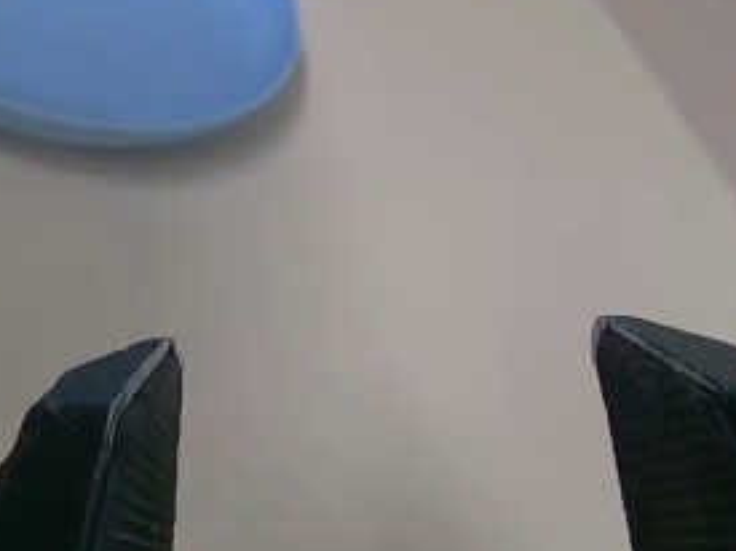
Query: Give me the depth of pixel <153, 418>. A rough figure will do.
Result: Looks like 3 inches.
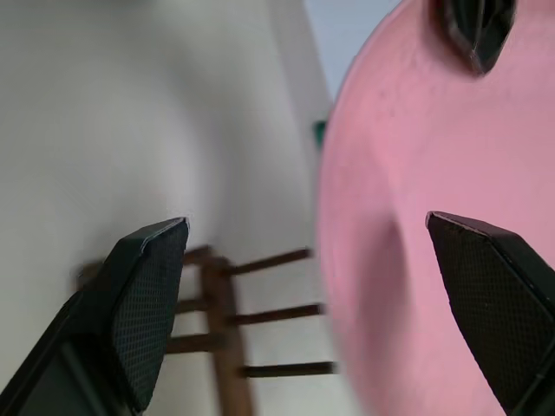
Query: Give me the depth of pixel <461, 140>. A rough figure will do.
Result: Looks like 5 inches.
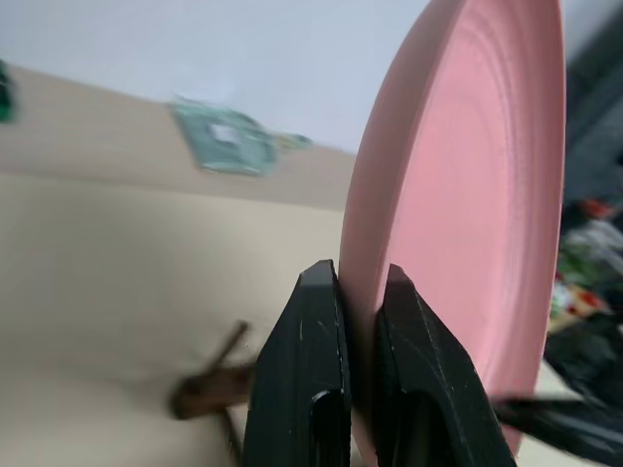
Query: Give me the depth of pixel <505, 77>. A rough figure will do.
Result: Looks like 7 inches.
